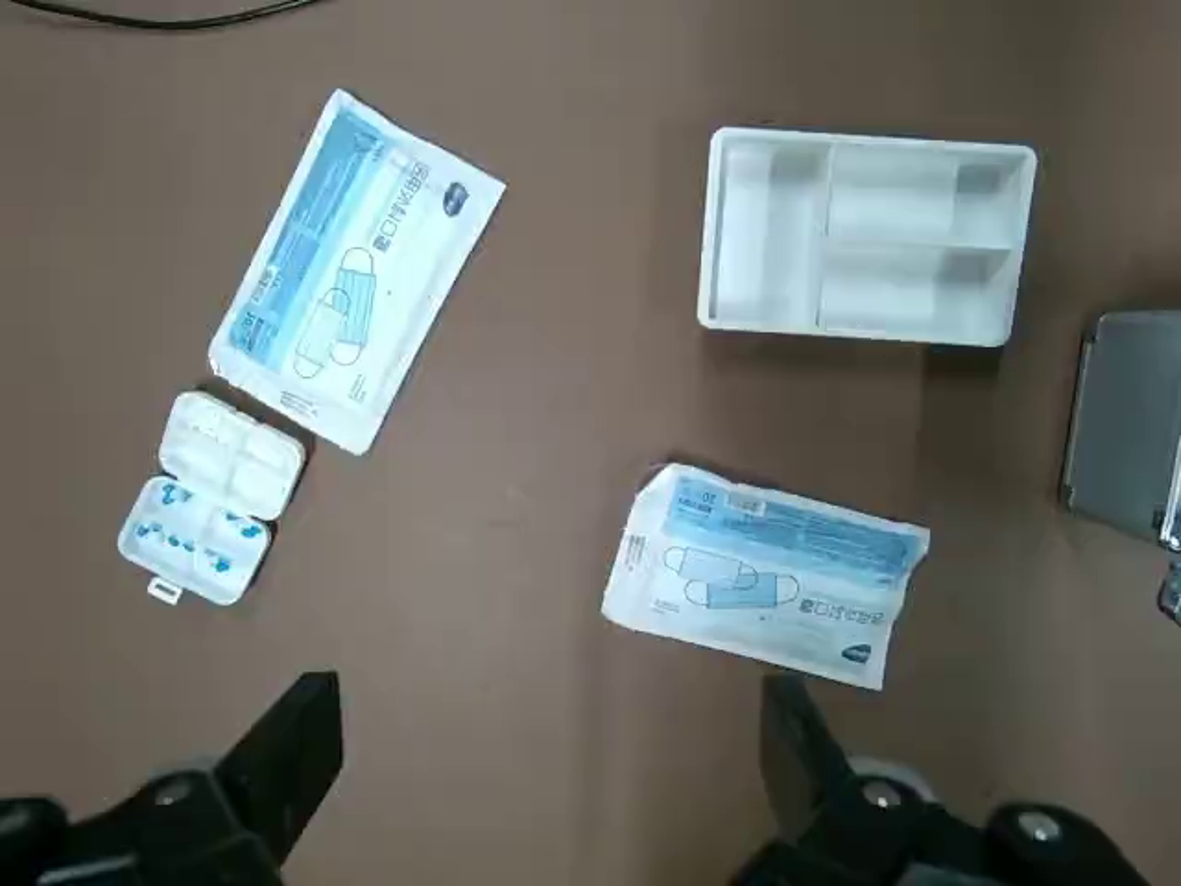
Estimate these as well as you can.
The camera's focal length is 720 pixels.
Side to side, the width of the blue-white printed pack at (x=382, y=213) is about 14.5 cm.
